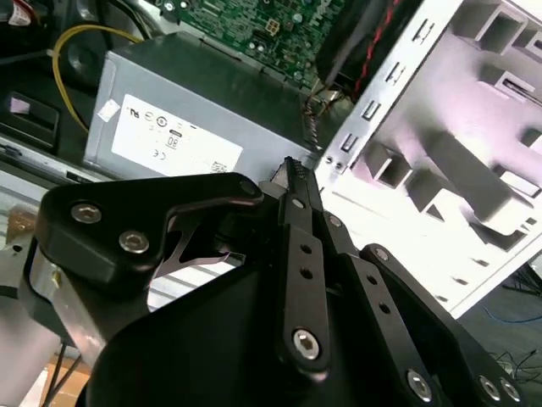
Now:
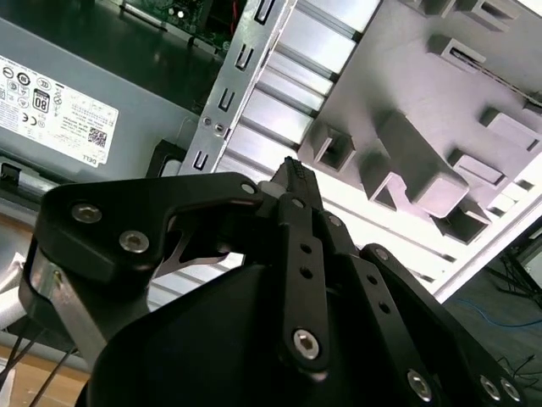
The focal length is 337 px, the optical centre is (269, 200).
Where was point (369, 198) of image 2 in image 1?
[421, 211]
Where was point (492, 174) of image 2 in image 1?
[530, 188]
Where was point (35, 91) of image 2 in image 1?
[170, 131]
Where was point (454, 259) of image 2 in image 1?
[487, 264]
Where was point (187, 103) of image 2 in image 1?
[301, 141]
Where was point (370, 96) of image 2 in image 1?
[423, 119]
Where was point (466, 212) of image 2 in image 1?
hidden
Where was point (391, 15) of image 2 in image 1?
[448, 49]
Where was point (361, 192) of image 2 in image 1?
[407, 205]
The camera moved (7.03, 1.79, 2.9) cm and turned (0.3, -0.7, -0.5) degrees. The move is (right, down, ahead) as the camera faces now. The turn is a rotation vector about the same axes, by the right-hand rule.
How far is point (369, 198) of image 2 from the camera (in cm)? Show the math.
In image 1: (421, 211)
Lens distortion: small
Corrected for the turn = (421, 211) rotated by (-0.3, 0.7, 0.5) degrees = (426, 214)
Disparity in x = 426 - 369 = 57 px
Pixels from centre = 426 - 269 = 157 px
Depth = (focal length * move right - pixels from centre * move ahead) / disparity = (337 * 7.03 - 157 * 2.9) / 57 = (2369.11 - 455.3) / 57 = 1913.81 / 57 = 33.6 cm
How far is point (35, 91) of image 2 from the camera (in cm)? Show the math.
In image 1: (170, 131)
Lens distortion: small
Corrected for the turn = (170, 131) rotated by (-0.3, 0.7, 0.5) degrees = (175, 132)
Disparity in x = 175 - 35 = 140 px
Pixels from centre = 175 - 269 = -94 px
Depth = (focal length * move right - pixels from centre * move ahead) / disparity = (337 * 7.03 - (-94) * 2.9) / 140 = (2369.11 - (-272.6)) / 140 = 2641.71 / 140 = 18.9 cm
